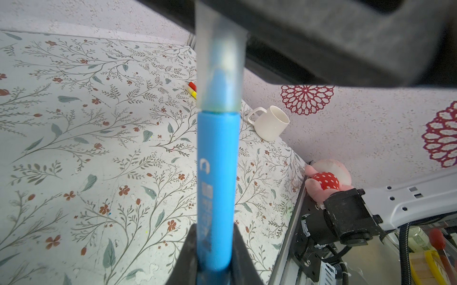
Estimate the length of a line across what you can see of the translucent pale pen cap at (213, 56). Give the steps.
Actual size ≈ 1.5 cm
Endpoints: (197, 57), (244, 56)
Size in the image = √((244 − 197)² + (57 − 56)²) = 47 px
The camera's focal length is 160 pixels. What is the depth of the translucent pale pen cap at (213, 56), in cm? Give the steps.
Depth = focal length × actual size / size in the image = 160 × 1.5 / 47 = 5.1 cm
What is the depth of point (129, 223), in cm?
24.4
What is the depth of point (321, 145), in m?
0.604
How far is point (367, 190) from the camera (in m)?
0.311
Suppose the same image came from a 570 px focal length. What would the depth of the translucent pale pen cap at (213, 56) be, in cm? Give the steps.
Depth = focal length × actual size / size in the image = 570 × 1.5 / 47 = 18.2 cm
